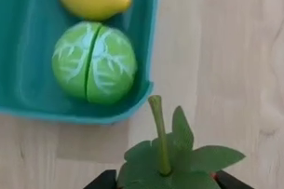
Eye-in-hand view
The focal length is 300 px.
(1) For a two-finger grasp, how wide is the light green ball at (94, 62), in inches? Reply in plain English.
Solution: In reality, the light green ball at (94, 62) is 2.0 inches wide.
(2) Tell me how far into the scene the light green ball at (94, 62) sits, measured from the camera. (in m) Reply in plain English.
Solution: The range from the camera to the light green ball at (94, 62) is 0.173 metres.
